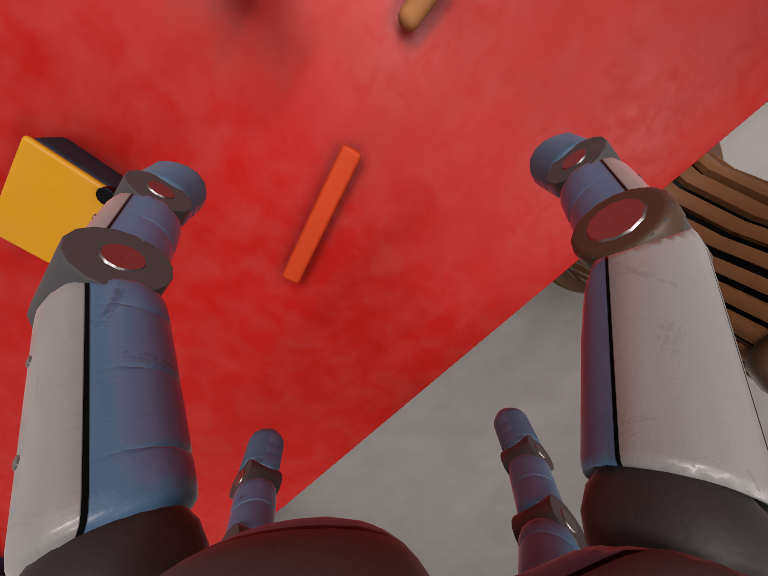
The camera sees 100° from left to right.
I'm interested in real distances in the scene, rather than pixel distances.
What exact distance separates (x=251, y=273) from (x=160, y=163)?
31.2 cm

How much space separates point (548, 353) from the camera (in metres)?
1.61

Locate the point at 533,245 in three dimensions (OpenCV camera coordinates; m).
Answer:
(0.197, -0.056, 0.422)

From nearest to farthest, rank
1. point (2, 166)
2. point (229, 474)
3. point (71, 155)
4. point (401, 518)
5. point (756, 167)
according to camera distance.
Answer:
1. point (71, 155)
2. point (2, 166)
3. point (229, 474)
4. point (756, 167)
5. point (401, 518)

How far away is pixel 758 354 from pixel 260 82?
93.5 cm

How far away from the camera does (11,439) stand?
0.53 m

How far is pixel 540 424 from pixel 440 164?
76.67 inches

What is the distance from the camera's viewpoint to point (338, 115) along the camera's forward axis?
34.2cm

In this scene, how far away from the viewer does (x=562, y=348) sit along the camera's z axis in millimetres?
1605

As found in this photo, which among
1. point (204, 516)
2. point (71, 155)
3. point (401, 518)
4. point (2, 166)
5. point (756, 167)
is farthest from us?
point (401, 518)

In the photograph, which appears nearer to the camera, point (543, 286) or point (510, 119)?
point (510, 119)

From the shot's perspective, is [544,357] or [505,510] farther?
[505,510]

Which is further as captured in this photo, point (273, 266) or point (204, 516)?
point (204, 516)

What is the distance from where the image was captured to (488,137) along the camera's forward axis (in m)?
0.36

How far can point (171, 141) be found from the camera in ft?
1.13

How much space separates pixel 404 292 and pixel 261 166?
0.771ft

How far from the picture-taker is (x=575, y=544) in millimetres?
124

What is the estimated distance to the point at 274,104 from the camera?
1.095 ft

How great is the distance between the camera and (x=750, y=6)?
318 millimetres

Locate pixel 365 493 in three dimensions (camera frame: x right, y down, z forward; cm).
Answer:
(-12.0, 132.8, 206.6)

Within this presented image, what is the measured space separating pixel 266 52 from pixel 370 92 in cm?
10.7

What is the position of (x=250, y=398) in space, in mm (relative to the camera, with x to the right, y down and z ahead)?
(-216, 179, 517)
